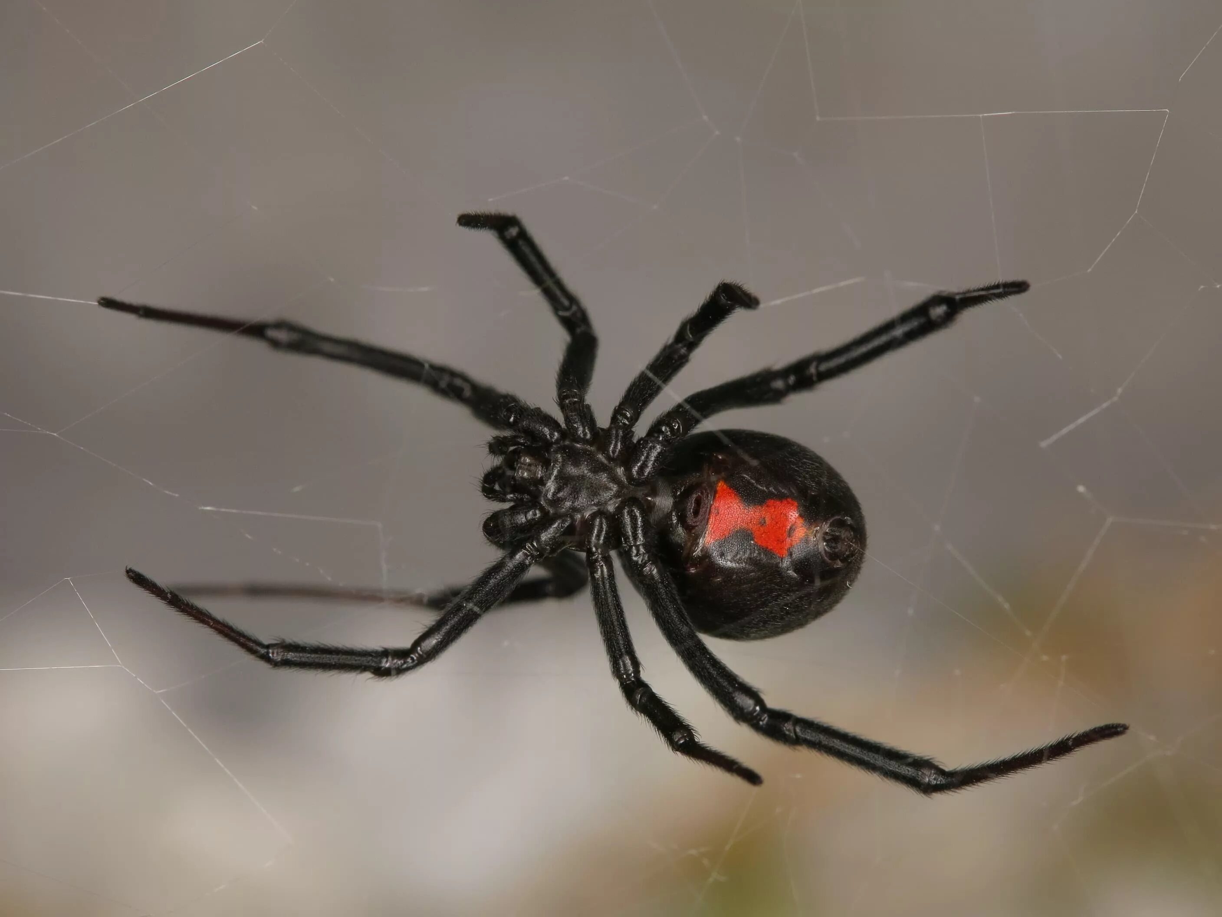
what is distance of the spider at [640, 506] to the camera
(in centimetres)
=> About 5 centimetres.
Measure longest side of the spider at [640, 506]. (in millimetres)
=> About 37 millimetres.
